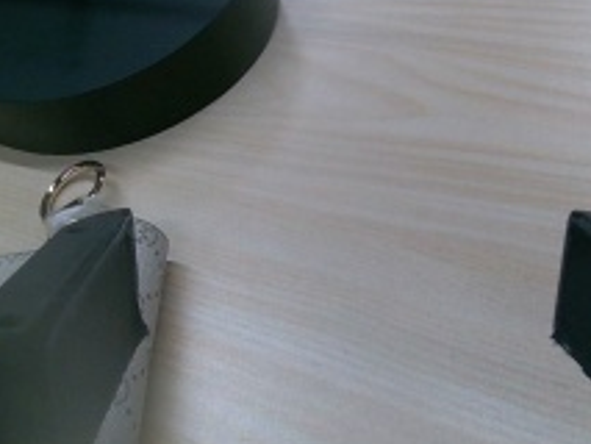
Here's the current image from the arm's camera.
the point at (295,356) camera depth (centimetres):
17
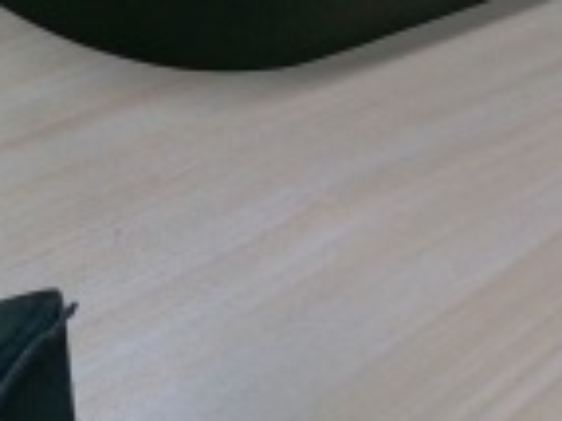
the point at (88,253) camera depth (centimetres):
18
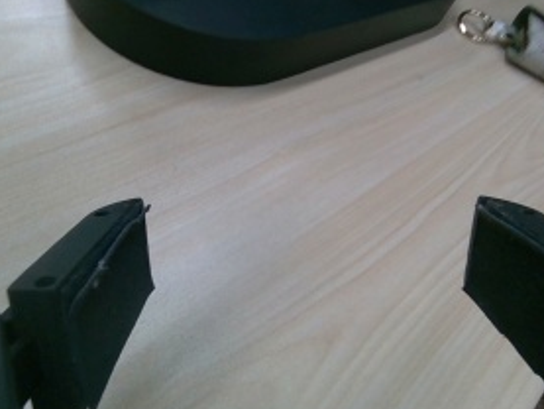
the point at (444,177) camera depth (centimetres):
23
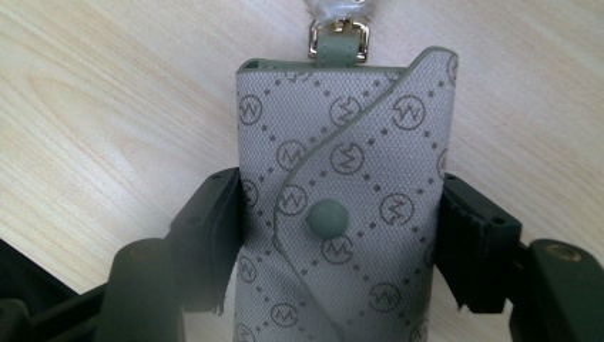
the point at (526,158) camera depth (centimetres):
11
